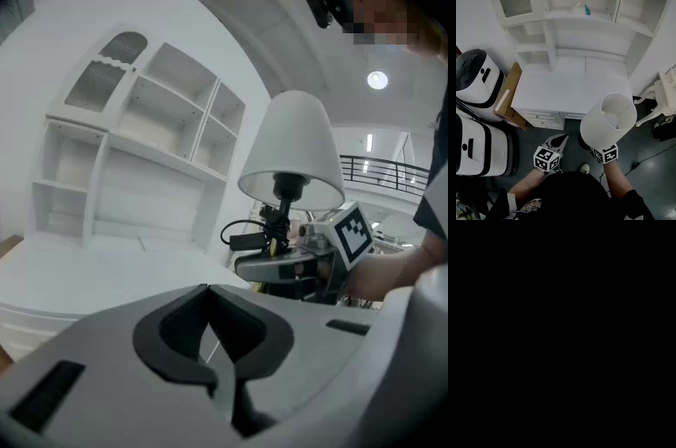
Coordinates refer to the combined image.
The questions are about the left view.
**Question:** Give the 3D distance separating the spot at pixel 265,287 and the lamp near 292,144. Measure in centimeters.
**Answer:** 19.3 centimeters

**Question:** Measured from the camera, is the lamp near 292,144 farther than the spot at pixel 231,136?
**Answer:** no

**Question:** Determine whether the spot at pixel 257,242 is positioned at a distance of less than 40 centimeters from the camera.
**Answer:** yes

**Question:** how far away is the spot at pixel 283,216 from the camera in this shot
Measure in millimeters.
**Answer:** 176 millimeters

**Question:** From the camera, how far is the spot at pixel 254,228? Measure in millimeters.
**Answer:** 1581 millimeters

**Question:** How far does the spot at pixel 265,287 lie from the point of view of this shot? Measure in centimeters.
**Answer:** 18.9 centimeters

